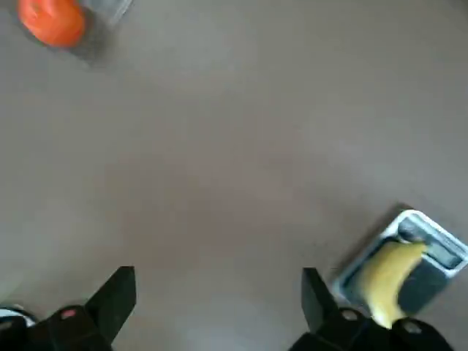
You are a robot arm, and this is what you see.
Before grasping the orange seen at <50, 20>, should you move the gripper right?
No
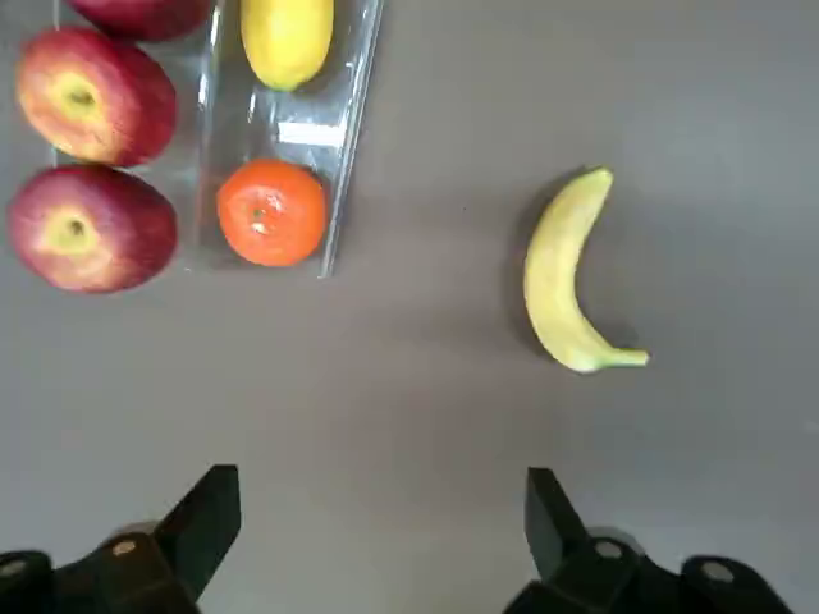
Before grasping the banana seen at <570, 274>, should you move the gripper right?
Yes
